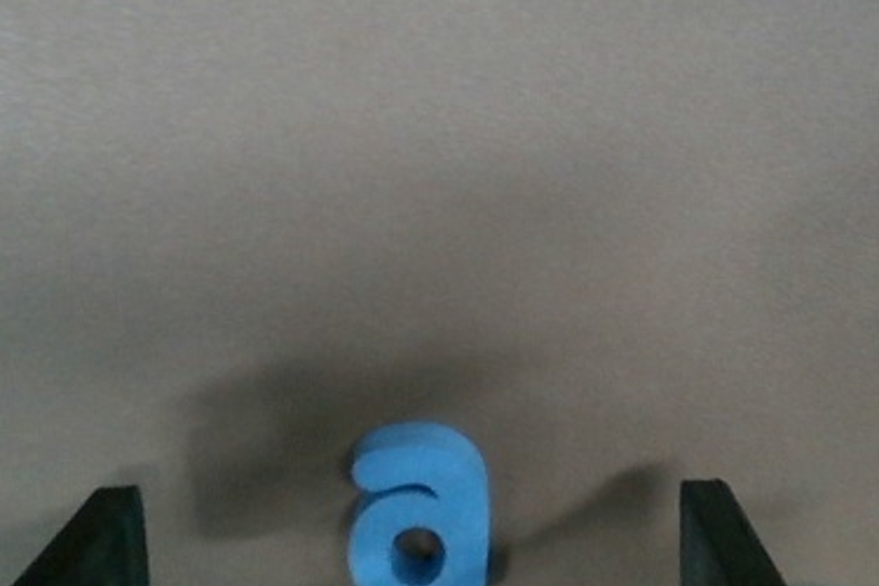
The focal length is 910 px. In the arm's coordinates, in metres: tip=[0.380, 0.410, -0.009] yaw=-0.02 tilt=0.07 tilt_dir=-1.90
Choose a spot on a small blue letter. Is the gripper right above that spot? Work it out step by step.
Small blue letter: pixel (425, 479)
Going straight down, the gripper lands at: (414, 495)
Error right in the image ≈ 0.003 m
Error up in the image ≈ 0.010 m
Image right, in the arm's axes = (cos(yaw), sin(yaw)) = (cos(-0.02), sin(-0.02)) = (1.000, -0.020)
Image up, in the arm's axes = (-sin(yaw), cos(yaw)) = (0.020, 1.000)
Move = error right · image right + error up · image up = 0.003 · (1.000, -0.020) + 0.010 · (0.020, 1.000) = (0.003, 0.010) m
Target = tip + move = (0.380, 0.410) + (0.003, 0.010) = (0.383, 0.420) m
Distance to move = √(0.003² + 0.010²) = 0.010 m
Lined up (within 0.02 m)? 0.010 < 0.02, so yes
